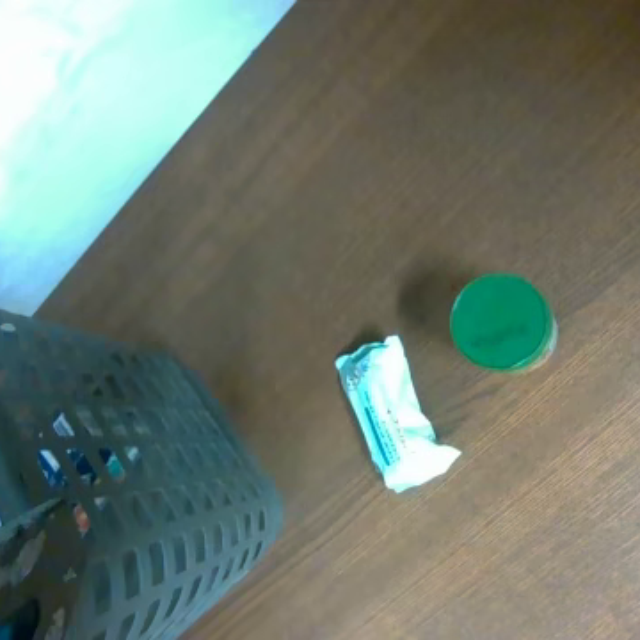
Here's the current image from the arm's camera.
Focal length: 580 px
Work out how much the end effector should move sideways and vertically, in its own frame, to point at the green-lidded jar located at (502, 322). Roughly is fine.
right 8 centimetres; down 9 centimetres
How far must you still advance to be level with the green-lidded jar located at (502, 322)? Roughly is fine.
about 28 centimetres
